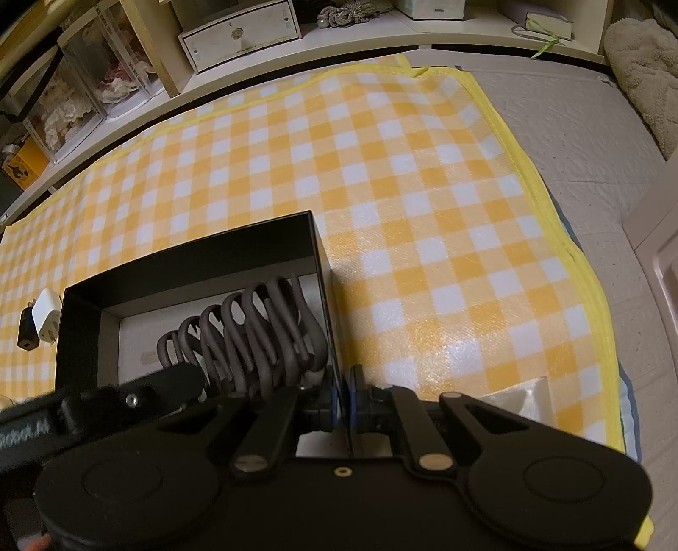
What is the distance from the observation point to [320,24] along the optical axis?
350 mm

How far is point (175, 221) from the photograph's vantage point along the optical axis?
0.803 ft

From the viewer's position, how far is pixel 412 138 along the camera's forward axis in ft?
0.77

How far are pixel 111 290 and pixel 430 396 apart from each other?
0.737 ft

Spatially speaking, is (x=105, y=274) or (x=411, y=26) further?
(x=411, y=26)

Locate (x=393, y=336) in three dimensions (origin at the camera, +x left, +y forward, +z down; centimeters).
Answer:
(-2.8, 18.6, 2.5)

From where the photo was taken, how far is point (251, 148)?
0.853ft

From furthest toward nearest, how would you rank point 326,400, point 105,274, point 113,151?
1. point 113,151
2. point 105,274
3. point 326,400

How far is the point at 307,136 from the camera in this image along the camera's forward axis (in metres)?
0.25

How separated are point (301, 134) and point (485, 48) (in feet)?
1.09

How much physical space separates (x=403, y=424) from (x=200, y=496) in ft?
0.16

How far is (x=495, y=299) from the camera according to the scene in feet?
0.58

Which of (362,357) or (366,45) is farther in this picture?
(366,45)

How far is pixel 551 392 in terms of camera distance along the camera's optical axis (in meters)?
0.15

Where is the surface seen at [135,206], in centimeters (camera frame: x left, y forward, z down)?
(21.0, 25.6, -8.8)

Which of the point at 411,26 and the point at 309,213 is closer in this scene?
the point at 309,213

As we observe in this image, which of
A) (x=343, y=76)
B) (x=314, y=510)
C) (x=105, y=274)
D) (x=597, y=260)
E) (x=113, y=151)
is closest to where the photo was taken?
(x=314, y=510)

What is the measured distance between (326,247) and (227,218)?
9.0 centimetres

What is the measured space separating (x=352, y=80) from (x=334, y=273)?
0.655ft

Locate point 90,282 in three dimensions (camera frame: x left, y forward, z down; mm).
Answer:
(177, 166, -8)

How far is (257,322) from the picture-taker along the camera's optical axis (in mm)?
143

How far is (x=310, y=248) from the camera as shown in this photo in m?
0.17

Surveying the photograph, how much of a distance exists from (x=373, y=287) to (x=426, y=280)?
3.4cm
